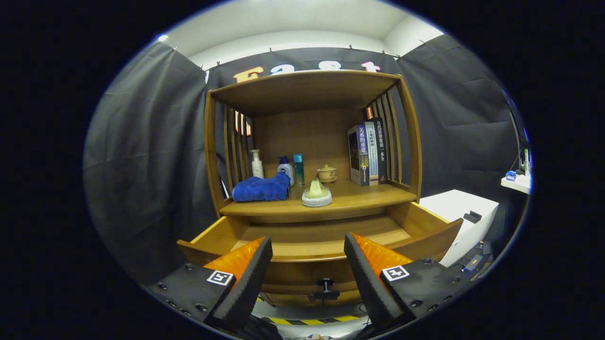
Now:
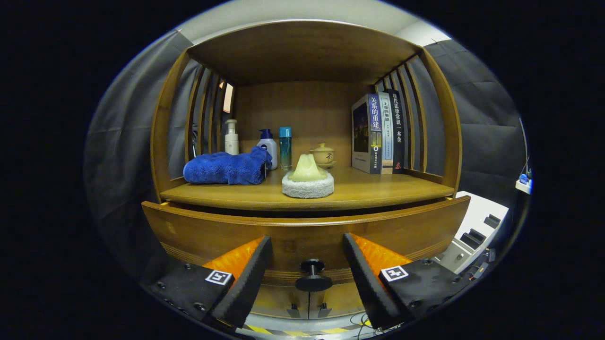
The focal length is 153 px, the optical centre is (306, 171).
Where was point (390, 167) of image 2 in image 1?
[376, 180]
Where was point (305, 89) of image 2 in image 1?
[309, 119]
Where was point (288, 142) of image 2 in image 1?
[301, 166]
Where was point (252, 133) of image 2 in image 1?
[271, 157]
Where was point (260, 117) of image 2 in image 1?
[275, 143]
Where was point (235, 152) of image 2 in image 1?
[261, 175]
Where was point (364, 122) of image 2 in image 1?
[355, 147]
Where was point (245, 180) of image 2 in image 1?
[277, 198]
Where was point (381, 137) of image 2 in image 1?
[367, 158]
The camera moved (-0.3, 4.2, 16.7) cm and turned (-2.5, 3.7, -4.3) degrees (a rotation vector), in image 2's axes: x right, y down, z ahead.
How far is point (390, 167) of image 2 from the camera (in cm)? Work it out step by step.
Match in image 1: (376, 180)
Lens distortion: too large to triangulate
Depth ≈ 35.6 cm
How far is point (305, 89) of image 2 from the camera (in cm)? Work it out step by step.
Match in image 1: (309, 119)
Lens distortion: too large to triangulate
Depth ≈ 50.0 cm
